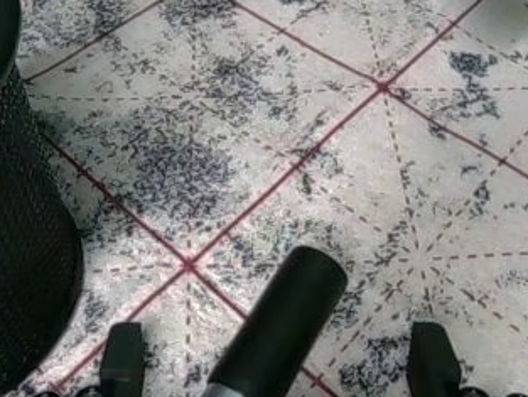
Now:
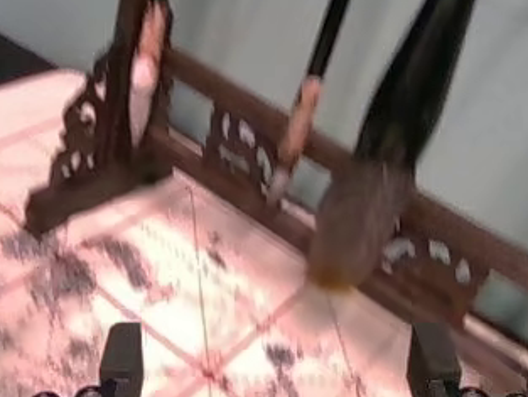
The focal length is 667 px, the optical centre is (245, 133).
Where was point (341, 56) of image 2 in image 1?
out of view
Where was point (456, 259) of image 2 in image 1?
out of view
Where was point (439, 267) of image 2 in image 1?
out of view
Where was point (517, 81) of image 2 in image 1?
out of view
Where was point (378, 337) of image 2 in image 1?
out of view
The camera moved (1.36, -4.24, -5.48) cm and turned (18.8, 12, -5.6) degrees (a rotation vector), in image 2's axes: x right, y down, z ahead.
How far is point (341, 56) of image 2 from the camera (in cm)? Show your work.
Same point in image 1: out of view, so can't triangulate
Depth by eye ≈ 38.2 cm
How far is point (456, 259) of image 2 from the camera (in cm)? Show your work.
Same point in image 1: out of view, so can't triangulate
Depth by eye ≈ 27.9 cm
